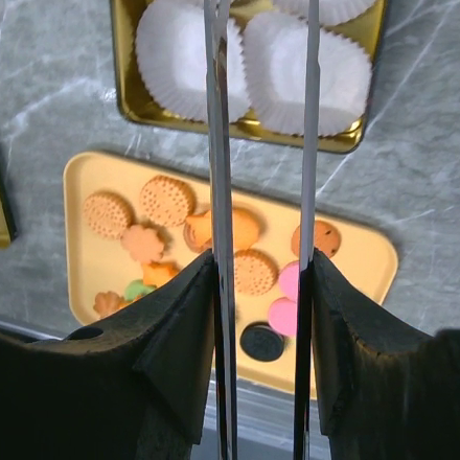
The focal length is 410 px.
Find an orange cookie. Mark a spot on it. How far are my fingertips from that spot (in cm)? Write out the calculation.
Where the fingertips would meet: pixel (264, 258), depth ≈ 14.9 cm
Orange cookie: pixel (167, 198), depth ≈ 35.9 cm
Ahead = object depth - fingertip depth = 35.9 - 14.9 = 21.0 cm
Right of the fingertips ≈ -9.1 cm
Down from the fingertips ≈ -2.6 cm
Straight-line distance = √(ahead² + right² + down²) = √(21.0² + (-9.1)² + (-2.6)²) = 23.0 cm
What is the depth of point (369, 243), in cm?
35.5
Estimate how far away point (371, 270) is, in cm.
36.9
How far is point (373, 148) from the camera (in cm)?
32.2
